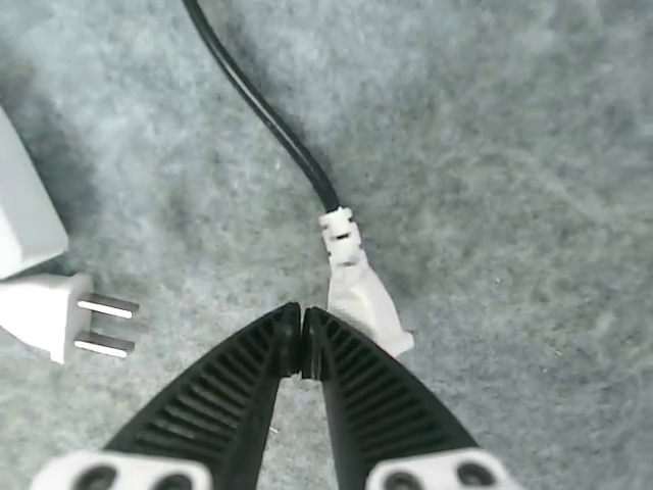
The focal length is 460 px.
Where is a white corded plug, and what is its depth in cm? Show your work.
Pixel: (359, 291)
Edge pixels: (328, 301), (378, 276)
Size in the image = √((378 − 328)² + (301 − 276)²) = 56 px
Physical size ≈ 1.5 cm
Depth = focal length × physical size ÷ size in the image = 460 × 1.5 ÷ 56 = 12.3 cm
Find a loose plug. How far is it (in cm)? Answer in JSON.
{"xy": [47, 311], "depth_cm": 12.0}
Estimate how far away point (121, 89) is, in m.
0.115
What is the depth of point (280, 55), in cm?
11.2
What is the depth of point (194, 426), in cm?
8.5
